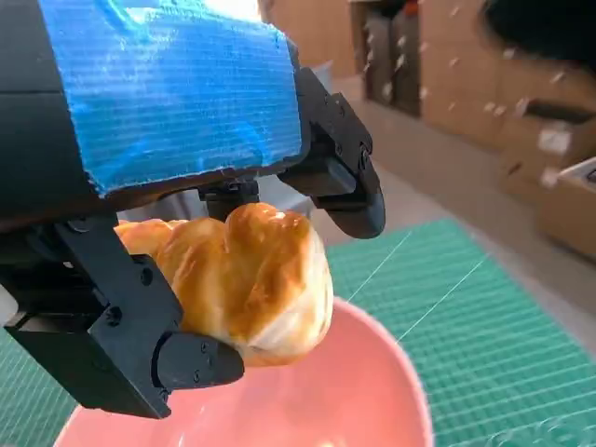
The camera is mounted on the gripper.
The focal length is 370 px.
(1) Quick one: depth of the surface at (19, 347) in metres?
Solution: 0.41
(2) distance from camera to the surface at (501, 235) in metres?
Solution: 1.51
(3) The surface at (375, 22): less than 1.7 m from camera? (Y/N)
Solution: N.
